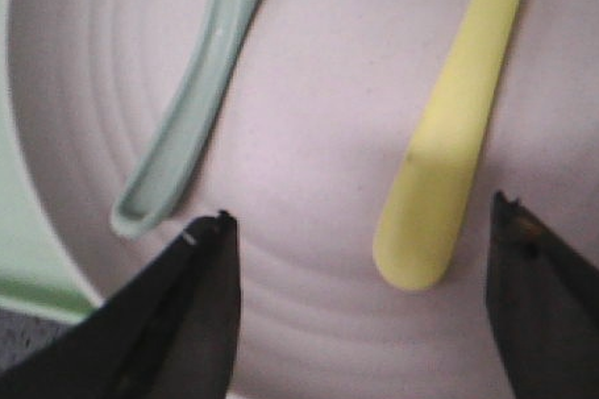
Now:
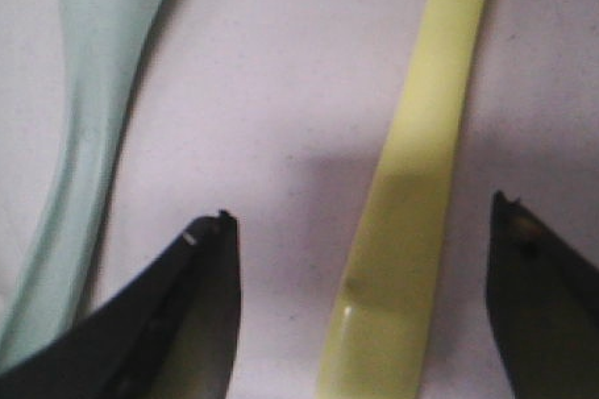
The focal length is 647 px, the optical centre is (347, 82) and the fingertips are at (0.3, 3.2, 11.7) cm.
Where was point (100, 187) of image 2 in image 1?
[224, 73]
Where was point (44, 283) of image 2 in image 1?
[173, 141]
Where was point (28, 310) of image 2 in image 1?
[158, 161]
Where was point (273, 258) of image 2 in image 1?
[350, 140]
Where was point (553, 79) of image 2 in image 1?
[581, 22]
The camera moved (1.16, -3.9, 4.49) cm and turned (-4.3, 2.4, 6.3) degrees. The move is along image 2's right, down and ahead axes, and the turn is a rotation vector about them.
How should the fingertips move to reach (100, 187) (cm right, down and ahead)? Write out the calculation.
Match in image 1: (224, 73)
Lens distortion: small
With the camera's turn undone = (224, 73) rotated by (4.3, -2.4, -6.3) degrees = (192, 39)
Shift in y = 39 − 187 = -148 px
Pixels from centre = 39 − 82 = -43 px
Depth = (focal length × move down − pixels from centre × move ahead) ÷ shift = (647 × (-3.9) − (-43) × 4.49) ÷ (-148) = (-2523.3 − (-193.07)) ÷ (-148) = -2330.23 ÷ (-148) = 15.7 cm
Right of the camera = (x − centre x) × depth ÷ focal length = (100 − 347) × 15.7 ÷ 647 = -6.0 cm
Down from the camera = (y − centre y) × depth ÷ focal length = (187 − 82) × 15.7 ÷ 647 = 2.5 cm
From the fingertips = (right, down, depth) − fingertips = (-6.0, 2.5, 15.7) − (0.3, 3.2, 11.7) = (-6.3, -0.7, 4.0) cm
Between the fingers? no
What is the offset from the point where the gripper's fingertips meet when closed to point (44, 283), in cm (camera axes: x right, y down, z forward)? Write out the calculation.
Match in image 1: (173, 141)
Lens distortion: small
With the camera's turn undone = (173, 141) rotated by (4.3, -2.4, -6.3) degrees = (150, 113)
Shift in y = 113 − 283 = -170 px
Pixels from centre = 113 − 82 = 31 px
Depth = (focal length × move down − pixels from centre × move ahead) ÷ shift = (647 × (-3.9) − 31 × 4.49) ÷ (-170) = (-2523.3 − 139.19) ÷ (-170) = -2662.49 ÷ (-170) = 15.7 cm
Right of the camera = (x − centre x) × depth ÷ focal length = (44 − 347) × 15.7 ÷ 647 = -7.4 cm
Down from the camera = (y − centre y) × depth ÷ focal length = (283 − 82) × 15.7 ÷ 647 = 4.9 cm
From the fingertips = (right, down, depth) − fingertips = (-7.4, 4.9, 15.7) − (0.3, 3.2, 11.7) = (-7.7, 1.7, 4.0) cm
Between the fingers? no
